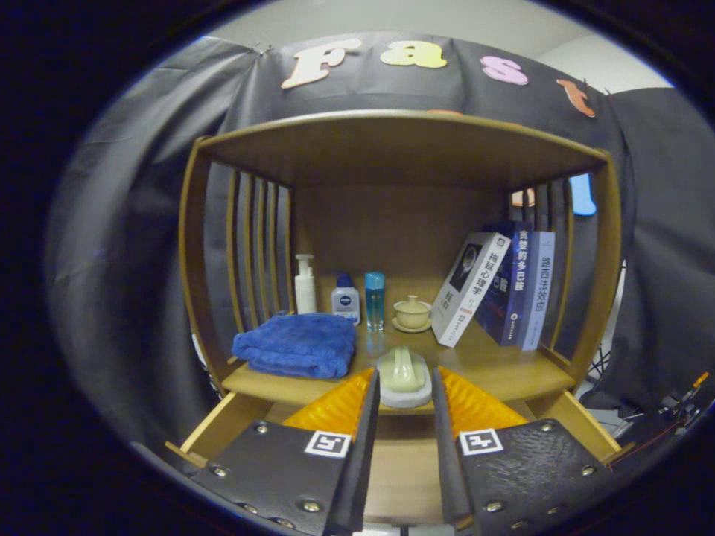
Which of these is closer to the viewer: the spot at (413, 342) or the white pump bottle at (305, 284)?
the spot at (413, 342)
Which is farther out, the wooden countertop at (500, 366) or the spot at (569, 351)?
the spot at (569, 351)
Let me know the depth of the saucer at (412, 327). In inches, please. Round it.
19 in
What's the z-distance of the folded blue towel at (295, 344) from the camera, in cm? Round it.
33 cm
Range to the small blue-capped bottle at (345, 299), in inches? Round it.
21 in
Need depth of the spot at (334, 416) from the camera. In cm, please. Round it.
9 cm
